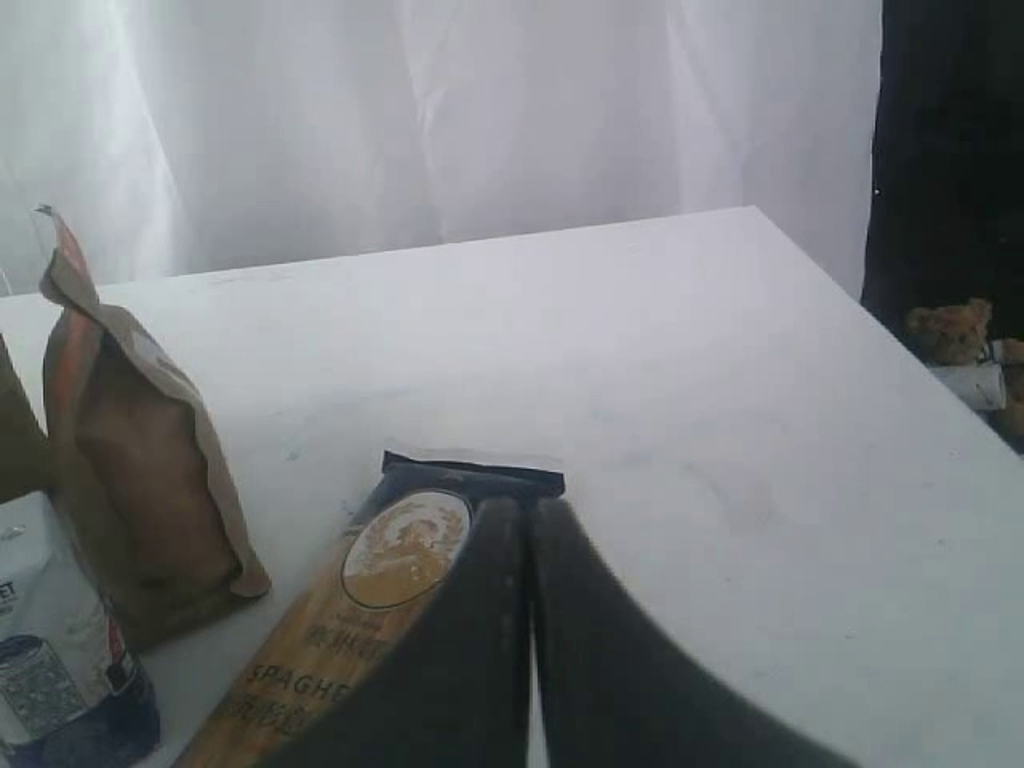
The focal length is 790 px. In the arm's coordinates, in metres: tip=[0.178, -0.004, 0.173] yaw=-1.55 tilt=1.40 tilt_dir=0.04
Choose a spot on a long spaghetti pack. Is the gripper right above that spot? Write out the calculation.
Long spaghetti pack: pixel (402, 552)
Going straight down, the gripper lands: below the image
Offset right in the image ≈ -0.059 m
Offset up in the image ≈ 0.168 m
Image right, in the arm's axes = (cos(yaw), sin(yaw)) = (cos(-1.55), sin(-1.55)) = (0.021, -1.000)
Image up, in the arm's axes = (-sin(yaw), cos(yaw)) = (1.000, 0.021)
Move = offset right × image right + offset up × image up = -0.059 × (0.021, -1.000) + 0.168 × (1.000, 0.021) = (0.167, 0.063) m
Target = tip + move = (0.178, -0.004) + (0.167, 0.063) = (0.345, 0.059) m
Distance to move = √(0.167² + 0.063²) = 0.178 m
Lined up (within 0.02 m)? 0.178 ≥ 0.02, so no
